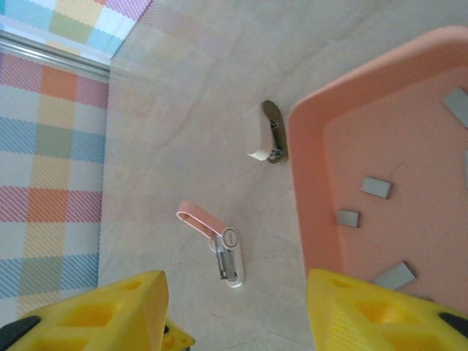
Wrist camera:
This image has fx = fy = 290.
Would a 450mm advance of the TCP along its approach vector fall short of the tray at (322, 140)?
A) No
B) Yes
A) No
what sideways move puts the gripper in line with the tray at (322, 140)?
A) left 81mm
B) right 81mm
B) right 81mm
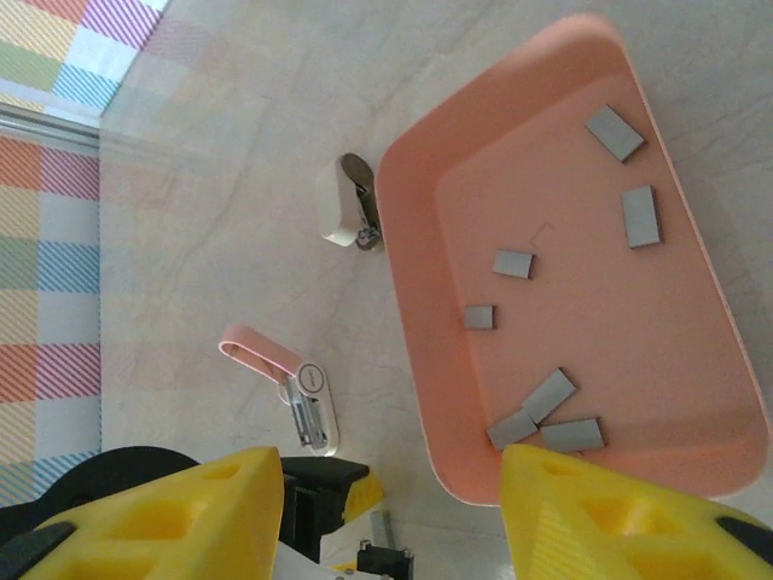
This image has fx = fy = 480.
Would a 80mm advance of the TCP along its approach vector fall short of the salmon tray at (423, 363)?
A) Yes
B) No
A) Yes
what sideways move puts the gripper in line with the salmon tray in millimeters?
Right 19mm.
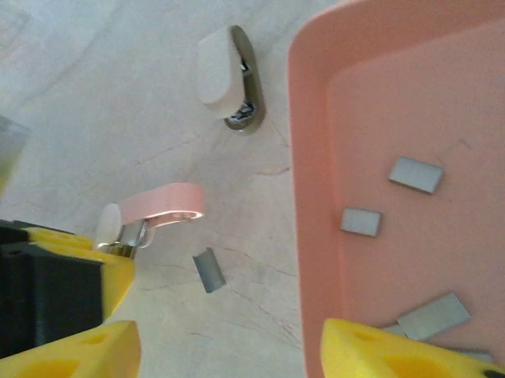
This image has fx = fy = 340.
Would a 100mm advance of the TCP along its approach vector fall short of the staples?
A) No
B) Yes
A) No
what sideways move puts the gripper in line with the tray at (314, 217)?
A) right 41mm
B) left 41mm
A) right 41mm
